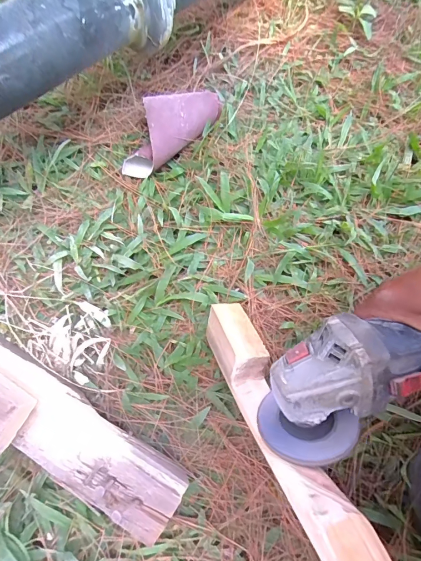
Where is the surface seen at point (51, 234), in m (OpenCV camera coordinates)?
(-0.208, -0.060, 0.483)

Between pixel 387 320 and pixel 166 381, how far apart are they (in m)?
0.245

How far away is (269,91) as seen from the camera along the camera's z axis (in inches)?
23.50

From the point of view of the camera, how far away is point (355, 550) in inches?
9.38

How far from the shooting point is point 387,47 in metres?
0.668

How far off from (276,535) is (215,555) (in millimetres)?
62

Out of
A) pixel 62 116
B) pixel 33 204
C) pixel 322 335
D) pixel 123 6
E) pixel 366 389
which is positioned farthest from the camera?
pixel 62 116

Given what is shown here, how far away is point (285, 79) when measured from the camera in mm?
605

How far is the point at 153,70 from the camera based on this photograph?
2.000 ft

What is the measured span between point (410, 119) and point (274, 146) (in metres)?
0.221

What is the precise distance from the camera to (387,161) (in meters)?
0.536

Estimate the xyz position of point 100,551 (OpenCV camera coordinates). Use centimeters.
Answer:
(-10.3, 25.3, 34.5)

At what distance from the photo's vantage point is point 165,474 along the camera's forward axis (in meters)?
0.334

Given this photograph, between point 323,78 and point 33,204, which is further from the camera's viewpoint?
point 323,78

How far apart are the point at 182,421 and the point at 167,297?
14.5 cm

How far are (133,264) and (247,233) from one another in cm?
15.3

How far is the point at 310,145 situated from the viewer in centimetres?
56.0

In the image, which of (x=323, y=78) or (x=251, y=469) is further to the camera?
(x=323, y=78)

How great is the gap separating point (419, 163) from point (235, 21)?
406 mm

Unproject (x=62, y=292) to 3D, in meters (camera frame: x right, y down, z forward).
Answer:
(-0.183, 0.015, 0.457)

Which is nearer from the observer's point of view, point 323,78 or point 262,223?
point 262,223

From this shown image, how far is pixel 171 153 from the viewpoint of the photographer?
0.513 metres

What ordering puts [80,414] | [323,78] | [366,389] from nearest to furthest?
[366,389] < [80,414] < [323,78]
